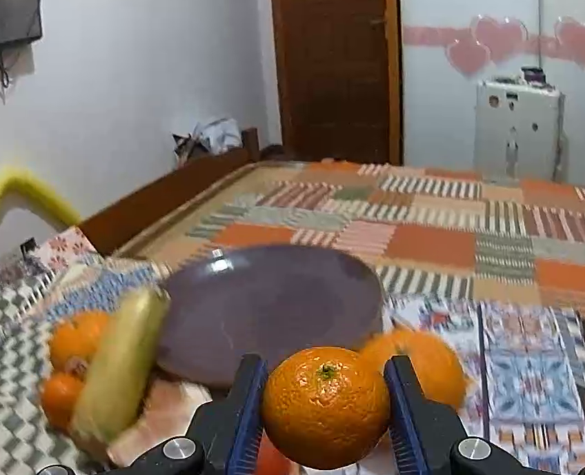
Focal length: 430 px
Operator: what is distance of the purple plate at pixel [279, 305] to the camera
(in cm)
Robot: It's about 34.5 cm away.
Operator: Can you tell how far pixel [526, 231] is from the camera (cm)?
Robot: Roughly 86.5 cm from the viewpoint.
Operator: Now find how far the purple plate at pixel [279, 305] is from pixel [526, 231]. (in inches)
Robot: Somewhere around 29.6 in.
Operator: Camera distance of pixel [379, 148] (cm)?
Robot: Approximately 277.8 cm.
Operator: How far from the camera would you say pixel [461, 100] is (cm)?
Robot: Looks like 192.8 cm.
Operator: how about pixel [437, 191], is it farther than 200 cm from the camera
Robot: No.
